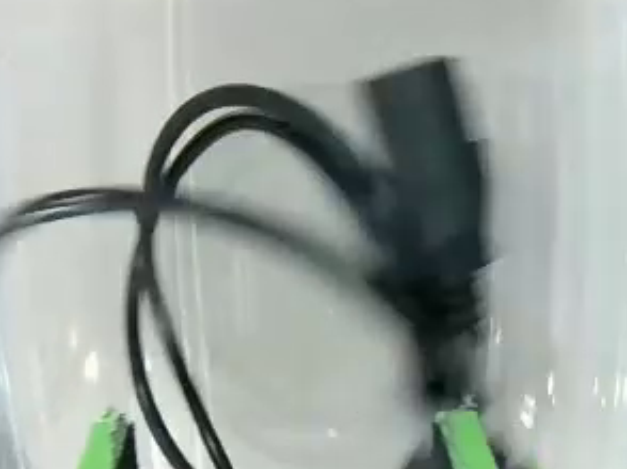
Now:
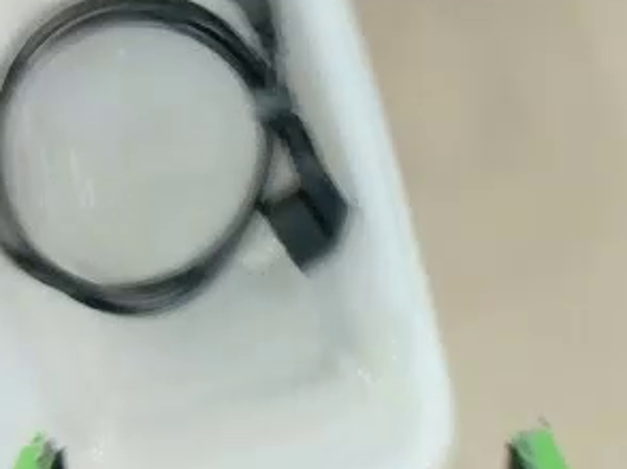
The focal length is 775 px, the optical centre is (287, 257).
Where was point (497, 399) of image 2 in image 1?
out of view
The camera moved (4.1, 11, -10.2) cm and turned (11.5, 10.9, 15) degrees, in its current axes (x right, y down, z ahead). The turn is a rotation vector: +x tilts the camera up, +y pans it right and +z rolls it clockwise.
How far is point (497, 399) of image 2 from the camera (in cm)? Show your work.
In image 1: out of view, so can't triangulate
Depth ≈ 38.6 cm
